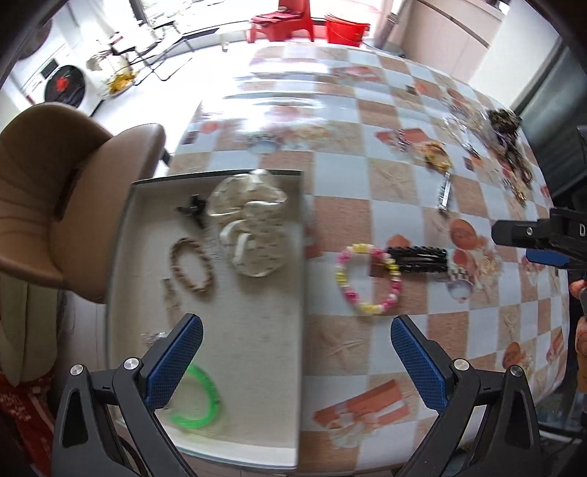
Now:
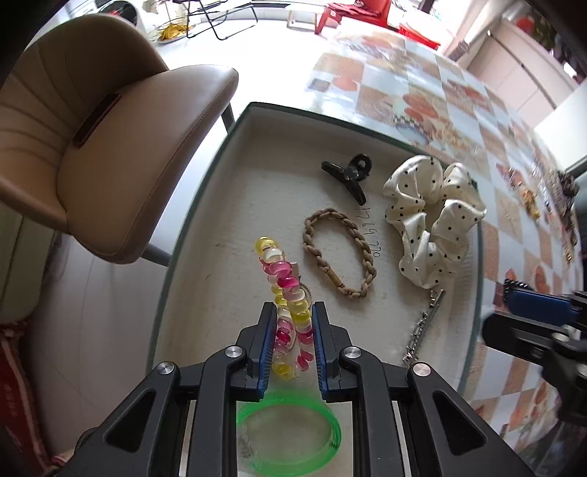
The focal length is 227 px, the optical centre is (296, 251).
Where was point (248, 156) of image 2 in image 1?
[144, 215]
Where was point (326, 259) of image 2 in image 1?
[186, 271]
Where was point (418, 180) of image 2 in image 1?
[230, 197]
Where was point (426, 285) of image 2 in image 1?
[256, 274]
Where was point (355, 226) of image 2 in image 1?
[198, 245]
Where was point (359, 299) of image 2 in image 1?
[205, 292]
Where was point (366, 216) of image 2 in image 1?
[209, 235]
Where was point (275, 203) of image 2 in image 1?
[158, 243]
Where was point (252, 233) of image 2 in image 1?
[148, 264]
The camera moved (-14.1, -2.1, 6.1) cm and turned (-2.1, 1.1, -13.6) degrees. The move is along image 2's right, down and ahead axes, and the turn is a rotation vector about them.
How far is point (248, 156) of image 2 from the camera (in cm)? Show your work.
Same point in image 1: (144, 215)
Lens distortion: too large to triangulate
Estimated depth: about 17.0 cm
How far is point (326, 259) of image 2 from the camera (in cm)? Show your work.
Same point in image 1: (186, 271)
Lens distortion: too large to triangulate
Estimated depth: about 15.5 cm
